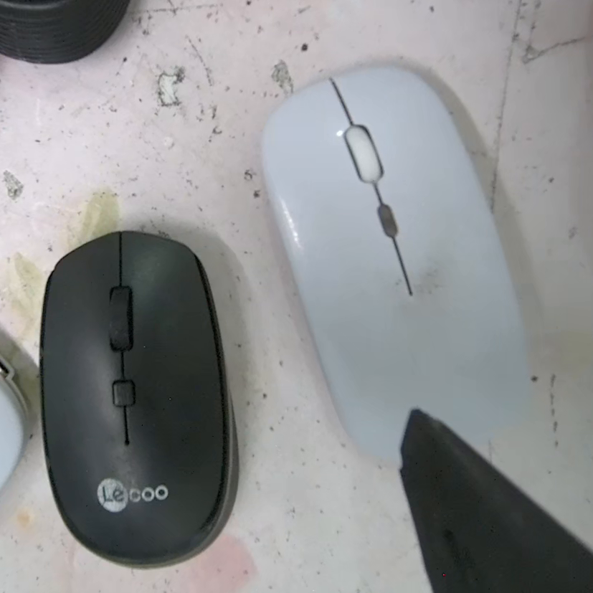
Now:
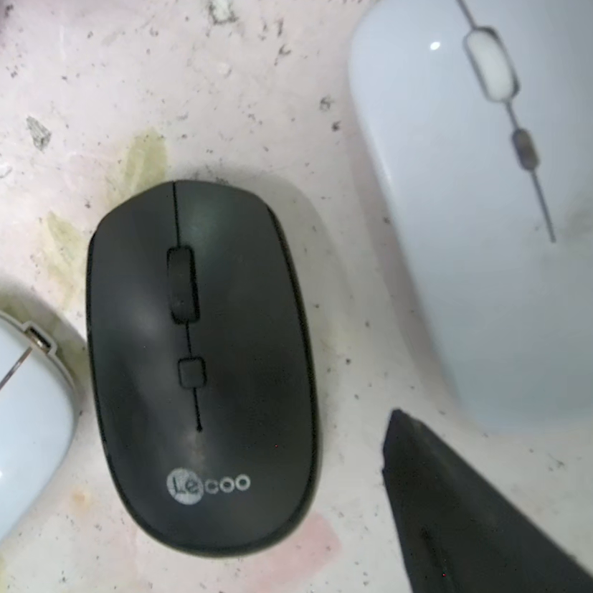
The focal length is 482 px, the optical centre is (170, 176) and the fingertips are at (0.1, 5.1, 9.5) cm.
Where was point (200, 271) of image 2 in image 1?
[137, 308]
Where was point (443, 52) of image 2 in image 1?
[330, 141]
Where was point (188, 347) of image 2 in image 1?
[122, 371]
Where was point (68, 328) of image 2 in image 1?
[25, 357]
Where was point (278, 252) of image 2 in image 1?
[202, 295]
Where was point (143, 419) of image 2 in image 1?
[80, 433]
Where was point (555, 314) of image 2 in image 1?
[415, 355]
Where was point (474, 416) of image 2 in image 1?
[365, 449]
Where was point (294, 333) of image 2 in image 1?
[211, 365]
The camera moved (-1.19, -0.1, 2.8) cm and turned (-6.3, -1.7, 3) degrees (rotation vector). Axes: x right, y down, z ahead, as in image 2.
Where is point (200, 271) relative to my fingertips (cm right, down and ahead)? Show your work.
Match in image 1: (137, 308)
Lens distortion: small
With the camera's turn undone = (137, 308) rotated by (6.3, 1.7, -3) degrees = (157, 253)
Shift in x = 157 - 200 = -43 px
Pixels from centre = 157 - 170 = -13 px
Depth = (focal length * move right - pixels from centre * move ahead) / shift = (482 * (-1.19) - (-13) * 2.8) / (-43) = (-573.58 - (-36.4)) / (-43) = -537.18 / (-43) = 12.5 cm
Right of the camera: about 0.8 cm
Down from the camera: about 2.3 cm
From the fingertips = (right, down, depth) - fingertips = (0.8, 2.3, 12.5) - (0.1, 5.1, 9.5) = (0.7, -2.8, 3.0) cm
Would closing now pinch that exact spot? no
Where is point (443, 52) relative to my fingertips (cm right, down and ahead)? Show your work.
Match in image 1: (330, 141)
Lens distortion: small
With the camera's turn undone = (330, 141) rotated by (6.3, 1.7, -3) degrees = (345, 77)
Shift in x = 345 - 443 = -98 px
Pixels from centre = 345 - 170 = 175 px
Depth = (focal length * move right - pixels from centre * move ahead) / shift = (482 * (-1.19) - 175 * 2.8) / (-98) = (-573.58 - 490) / (-98) = -1063.58 / (-98) = 10.9 cm
Right of the camera: about 6.2 cm
Down from the camera: about -2.6 cm
From the fingertips = (right, down, depth) - fingertips = (6.2, -2.6, 10.9) - (0.1, 5.1, 9.5) = (6.1, -7.7, 1.4) cm
Would closing now pinch that exact spot? no
